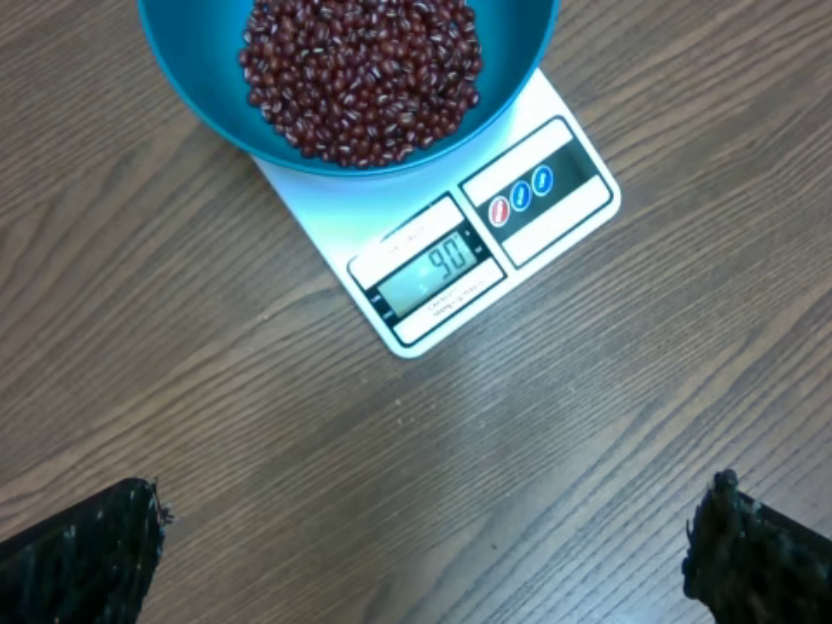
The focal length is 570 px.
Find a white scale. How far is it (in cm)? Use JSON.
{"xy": [435, 234], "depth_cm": 29.9}
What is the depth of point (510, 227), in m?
0.30
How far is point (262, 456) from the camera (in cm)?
31.3
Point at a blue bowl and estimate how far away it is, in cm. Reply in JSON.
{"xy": [193, 26], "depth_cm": 24.9}
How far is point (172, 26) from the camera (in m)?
0.23
